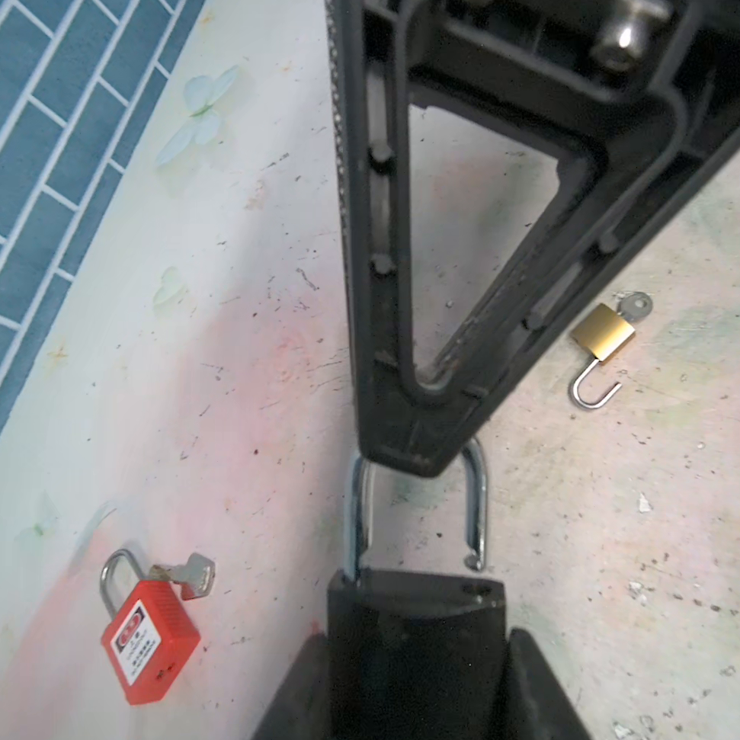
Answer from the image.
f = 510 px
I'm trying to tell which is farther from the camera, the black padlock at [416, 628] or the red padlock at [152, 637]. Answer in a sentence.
The farther one is the red padlock.
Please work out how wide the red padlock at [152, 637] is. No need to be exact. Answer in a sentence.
I'd say 48 millimeters.
